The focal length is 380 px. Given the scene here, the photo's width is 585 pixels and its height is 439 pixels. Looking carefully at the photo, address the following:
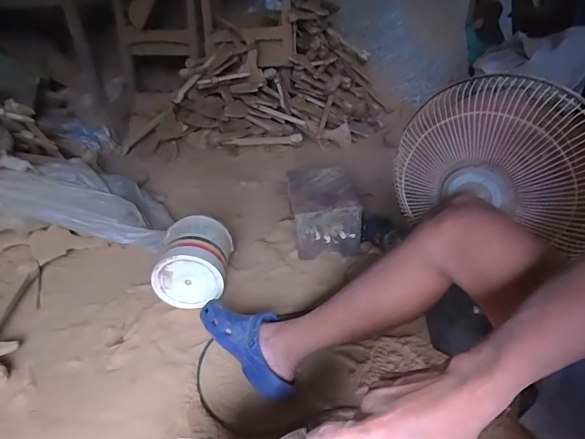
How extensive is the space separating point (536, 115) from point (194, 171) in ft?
4.57

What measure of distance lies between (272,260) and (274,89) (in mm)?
1014

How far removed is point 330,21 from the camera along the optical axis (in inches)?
82.16

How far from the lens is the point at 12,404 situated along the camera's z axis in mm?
731

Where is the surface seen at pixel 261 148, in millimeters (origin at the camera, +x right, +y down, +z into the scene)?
(-151, -338, 1818)

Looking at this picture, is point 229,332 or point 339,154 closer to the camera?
point 229,332

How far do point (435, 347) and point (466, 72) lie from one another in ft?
6.03

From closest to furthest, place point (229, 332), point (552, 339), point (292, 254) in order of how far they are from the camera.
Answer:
point (552, 339)
point (229, 332)
point (292, 254)

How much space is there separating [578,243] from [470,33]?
2.23 m

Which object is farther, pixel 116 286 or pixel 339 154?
pixel 339 154

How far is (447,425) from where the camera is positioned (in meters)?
0.32

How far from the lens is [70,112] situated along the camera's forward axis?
189.3cm

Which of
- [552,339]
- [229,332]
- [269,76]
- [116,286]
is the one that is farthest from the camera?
[269,76]

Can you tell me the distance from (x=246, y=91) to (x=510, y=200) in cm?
137.7

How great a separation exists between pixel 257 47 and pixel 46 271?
1.34 metres

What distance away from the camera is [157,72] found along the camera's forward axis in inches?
82.06

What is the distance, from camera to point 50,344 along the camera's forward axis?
0.88m

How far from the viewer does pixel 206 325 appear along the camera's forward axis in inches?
31.87

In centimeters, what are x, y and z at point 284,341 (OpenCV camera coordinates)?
(-1.6, 23.4, 72.5)

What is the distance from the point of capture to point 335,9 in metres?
2.14

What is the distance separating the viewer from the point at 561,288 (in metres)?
0.35

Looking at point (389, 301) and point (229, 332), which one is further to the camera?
point (229, 332)

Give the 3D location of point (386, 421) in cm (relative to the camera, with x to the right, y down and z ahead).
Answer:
(8.1, 17.4, 32.5)
